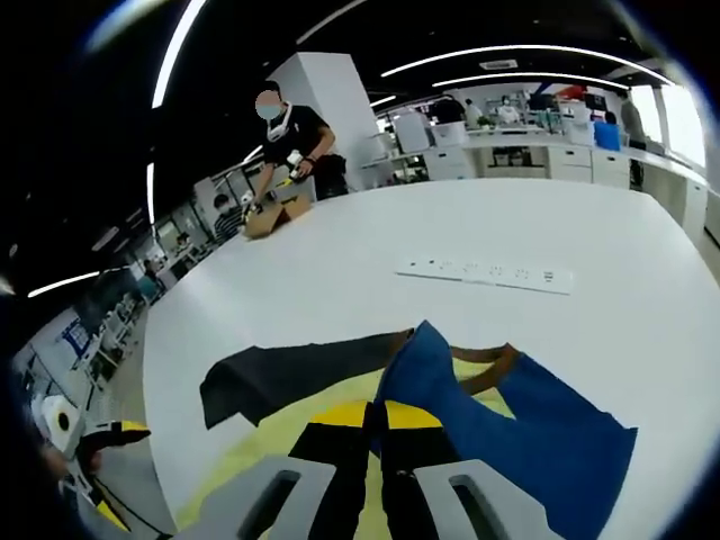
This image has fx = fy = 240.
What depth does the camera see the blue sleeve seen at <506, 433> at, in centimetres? 14.8 centimetres.
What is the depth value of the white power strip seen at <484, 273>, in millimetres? 337 millimetres.
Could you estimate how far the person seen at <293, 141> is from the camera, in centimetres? 111.4 centimetres.
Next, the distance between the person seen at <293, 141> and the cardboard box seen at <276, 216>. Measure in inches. 20.4 inches.
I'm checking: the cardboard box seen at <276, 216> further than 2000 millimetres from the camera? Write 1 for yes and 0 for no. 0
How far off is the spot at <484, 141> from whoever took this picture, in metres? 1.792 metres.
